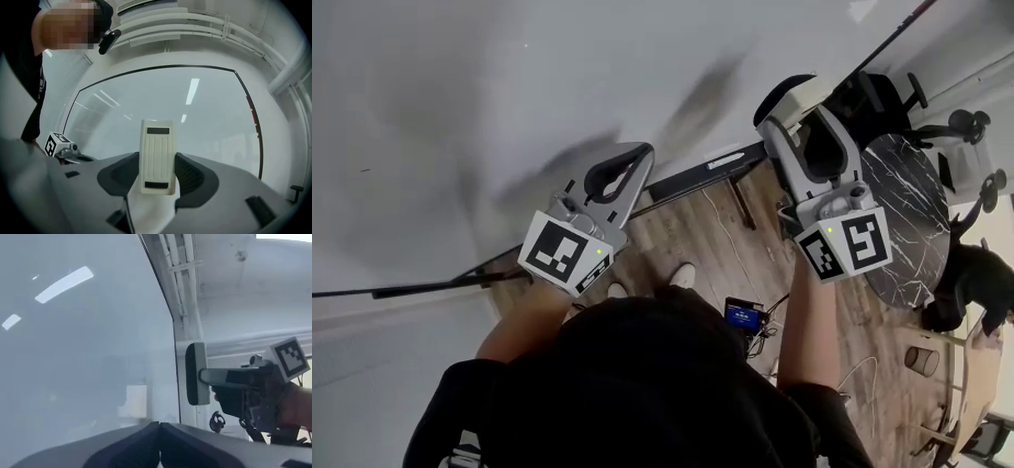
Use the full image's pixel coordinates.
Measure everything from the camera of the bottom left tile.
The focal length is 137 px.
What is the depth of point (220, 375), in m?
0.206
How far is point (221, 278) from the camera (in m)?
2.311
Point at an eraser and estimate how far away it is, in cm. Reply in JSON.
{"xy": [195, 375], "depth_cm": 22.8}
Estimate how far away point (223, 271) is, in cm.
216.2
